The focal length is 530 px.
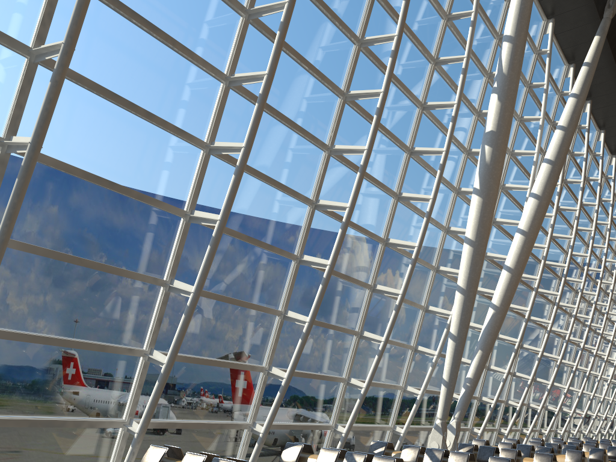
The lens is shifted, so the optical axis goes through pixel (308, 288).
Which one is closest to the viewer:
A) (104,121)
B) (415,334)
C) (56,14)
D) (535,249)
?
(56,14)

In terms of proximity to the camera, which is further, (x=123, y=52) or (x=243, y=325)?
(x=243, y=325)

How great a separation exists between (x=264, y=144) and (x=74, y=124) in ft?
10.9

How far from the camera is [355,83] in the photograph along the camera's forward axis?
421 inches

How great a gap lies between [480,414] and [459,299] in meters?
8.17

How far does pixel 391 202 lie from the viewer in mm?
12419

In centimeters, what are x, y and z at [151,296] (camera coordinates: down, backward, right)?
(12, -812, -239)

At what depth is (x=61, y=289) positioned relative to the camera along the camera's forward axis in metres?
7.08

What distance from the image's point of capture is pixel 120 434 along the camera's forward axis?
26.7 feet

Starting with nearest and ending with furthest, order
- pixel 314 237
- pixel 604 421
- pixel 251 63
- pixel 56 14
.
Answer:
pixel 56 14 < pixel 251 63 < pixel 314 237 < pixel 604 421

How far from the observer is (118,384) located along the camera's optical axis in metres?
7.96

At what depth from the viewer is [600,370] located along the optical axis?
31794 millimetres

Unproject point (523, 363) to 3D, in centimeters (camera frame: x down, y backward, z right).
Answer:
(300, -2134, 868)

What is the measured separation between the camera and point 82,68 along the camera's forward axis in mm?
6763

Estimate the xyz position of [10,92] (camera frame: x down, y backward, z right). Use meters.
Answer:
(-2.30, -6.22, -3.49)

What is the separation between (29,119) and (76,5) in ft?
5.04

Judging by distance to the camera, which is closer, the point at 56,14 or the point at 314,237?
the point at 56,14

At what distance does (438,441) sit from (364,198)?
6.15m

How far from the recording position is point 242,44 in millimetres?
8408

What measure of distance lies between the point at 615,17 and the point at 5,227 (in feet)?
63.3

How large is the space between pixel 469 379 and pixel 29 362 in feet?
34.4

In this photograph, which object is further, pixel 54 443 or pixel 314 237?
pixel 314 237

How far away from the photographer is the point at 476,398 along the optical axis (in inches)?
714
